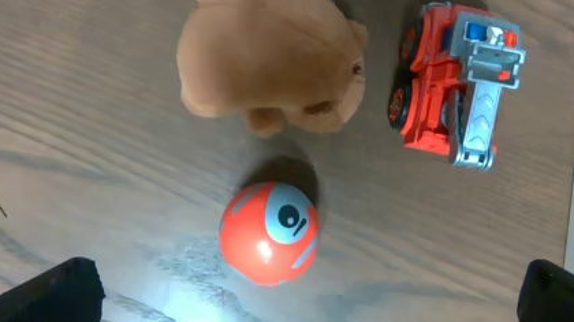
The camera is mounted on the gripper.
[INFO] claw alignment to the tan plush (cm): left 1.7 and up 1.1
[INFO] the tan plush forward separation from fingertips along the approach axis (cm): 13.9
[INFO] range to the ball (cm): 23.5
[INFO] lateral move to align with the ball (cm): left 1.7
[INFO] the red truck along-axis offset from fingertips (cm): 15.9
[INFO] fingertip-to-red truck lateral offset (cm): right 8.6
